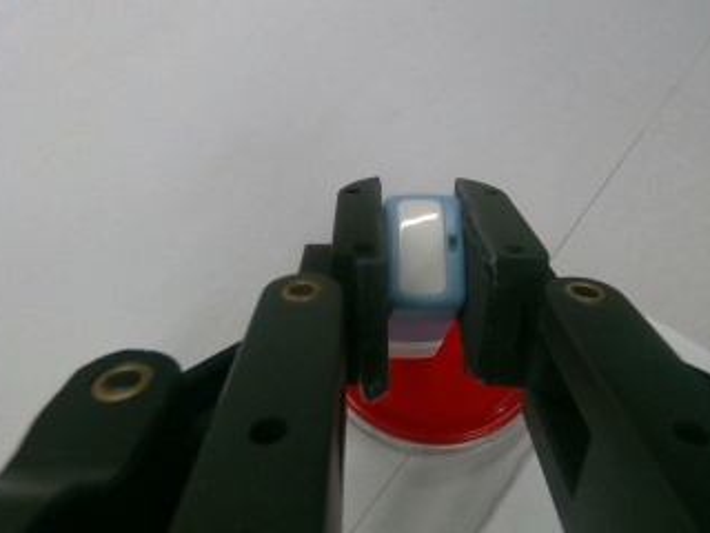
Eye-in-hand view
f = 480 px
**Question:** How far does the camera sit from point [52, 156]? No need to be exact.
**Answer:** About 21 cm.

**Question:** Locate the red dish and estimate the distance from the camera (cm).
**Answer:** [435, 400], 14 cm

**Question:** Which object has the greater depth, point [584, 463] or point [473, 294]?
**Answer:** Point [473, 294] is further.

